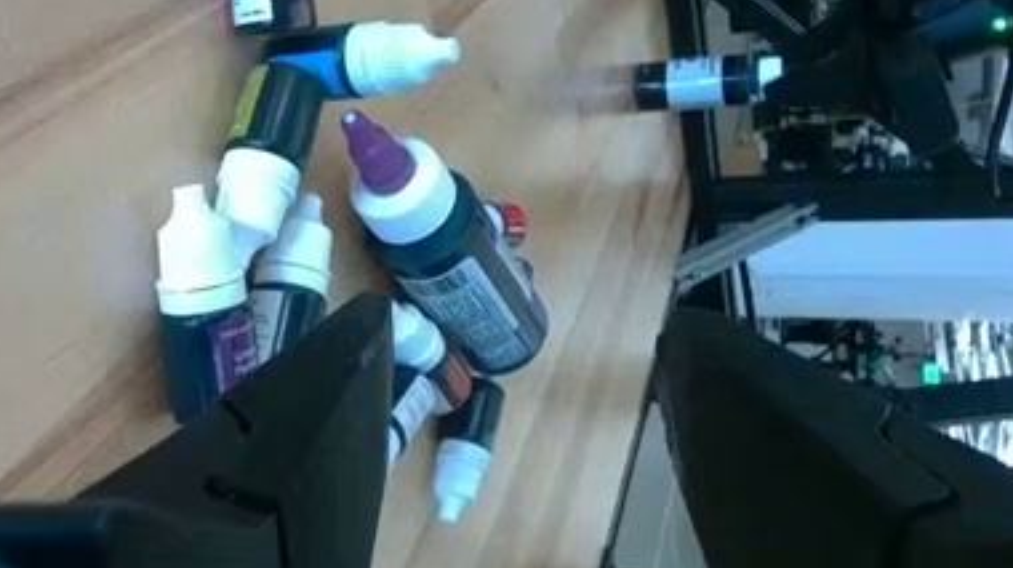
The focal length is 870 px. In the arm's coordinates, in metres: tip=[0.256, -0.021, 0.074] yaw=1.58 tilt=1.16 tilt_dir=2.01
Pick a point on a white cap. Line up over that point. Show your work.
White cap: pixel (201, 268)
Going straight down, the gripper lands at: (112, 307)
Gap right in the picture ~ 0.008 m
Gap up in the picture ~ 0.006 m
Picture right, in the arm's axes = (cos(yaw), sin(yaw)) = (cos(1.58), sin(1.58)) = (-0.009, 1.000)
Picture up, in the arm's axes = (-sin(yaw), cos(yaw)) = (-1.000, -0.009)
Move = gap right * picture right + gap up * picture up = 0.008 * (-0.009, 1.000) + 0.006 * (-1.000, -0.009) = (-0.006, 0.008) m
Goal = tip + move = (0.256, -0.021) + (-0.006, 0.008) = (0.250, -0.013) m
Length of the move = sqrt((-0.006)**2 + 0.008**2) = 0.010 m
Lined up already (within 0.02 m)? 0.010 < 0.02, so yes
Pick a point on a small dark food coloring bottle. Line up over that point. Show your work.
Small dark food coloring bottle: pixel (475, 425)
Going straight down, the gripper lands at: (112, 307)
Gap right in the picture ~ 0.113 m
Gap up in the picture ~ -0.042 m
Picture right, in the arm's axes = (cos(yaw), sin(yaw)) = (cos(1.58), sin(1.58)) = (-0.009, 1.000)
Picture up, in the arm's axes = (-sin(yaw), cos(yaw)) = (-1.000, -0.009)
Move = gap right * picture right + gap up * picture up = 0.113 * (-0.009, 1.000) + (-0.042) * (-1.000, -0.009) = (0.041, 0.113) m
Goal = tip + move = (0.256, -0.021) + (0.041, 0.113) = (0.297, 0.092) m
Length of the move = sqrt(0.041**2 + 0.113**2) = 0.120 m
Lined up already (within 0.02 m)? 0.120 >= 0.02, so no
